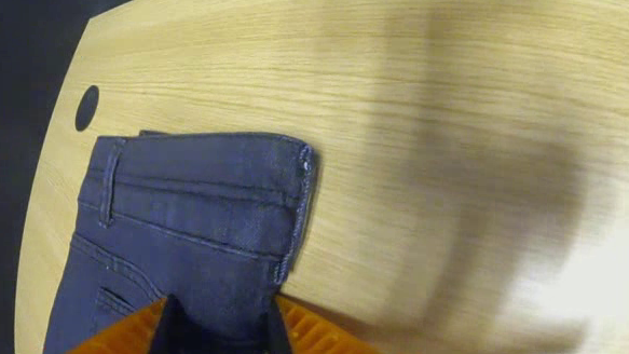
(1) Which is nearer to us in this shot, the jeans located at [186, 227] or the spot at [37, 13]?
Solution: the jeans located at [186, 227]
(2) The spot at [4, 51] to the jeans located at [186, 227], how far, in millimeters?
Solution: 411 mm
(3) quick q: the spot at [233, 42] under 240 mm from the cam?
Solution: yes
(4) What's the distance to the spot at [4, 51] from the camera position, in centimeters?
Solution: 28.4 cm
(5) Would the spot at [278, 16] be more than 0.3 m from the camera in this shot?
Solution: no
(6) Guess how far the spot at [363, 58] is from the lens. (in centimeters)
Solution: 13.9 cm
